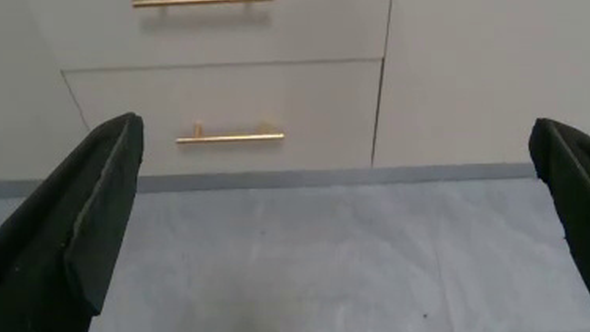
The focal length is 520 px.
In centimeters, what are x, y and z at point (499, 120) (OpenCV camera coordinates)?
(32.1, -7.2, 80.2)

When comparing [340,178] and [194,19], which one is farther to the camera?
[340,178]

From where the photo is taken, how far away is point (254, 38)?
2.118 feet

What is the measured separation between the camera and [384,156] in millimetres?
860

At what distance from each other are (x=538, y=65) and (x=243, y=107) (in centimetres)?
42.2

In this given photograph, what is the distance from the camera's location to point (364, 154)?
85.2cm

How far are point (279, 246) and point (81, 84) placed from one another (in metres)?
0.387

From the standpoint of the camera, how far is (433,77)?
71.9cm

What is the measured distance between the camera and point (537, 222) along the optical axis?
84.1cm

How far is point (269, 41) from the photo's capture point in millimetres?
649

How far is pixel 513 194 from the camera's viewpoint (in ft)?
2.878

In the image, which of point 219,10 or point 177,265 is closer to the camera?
point 219,10

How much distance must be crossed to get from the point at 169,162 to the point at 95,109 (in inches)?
6.08

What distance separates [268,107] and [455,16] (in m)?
0.285

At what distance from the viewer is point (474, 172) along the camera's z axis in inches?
35.56

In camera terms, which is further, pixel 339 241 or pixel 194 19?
pixel 339 241

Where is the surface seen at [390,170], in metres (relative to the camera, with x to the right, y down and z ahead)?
(0.169, 0.008, 0.908)

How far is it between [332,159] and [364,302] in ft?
0.764

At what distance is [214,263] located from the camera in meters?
0.837

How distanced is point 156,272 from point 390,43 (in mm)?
509

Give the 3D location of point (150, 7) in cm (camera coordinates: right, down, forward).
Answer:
(-16.5, -18.2, 58.1)
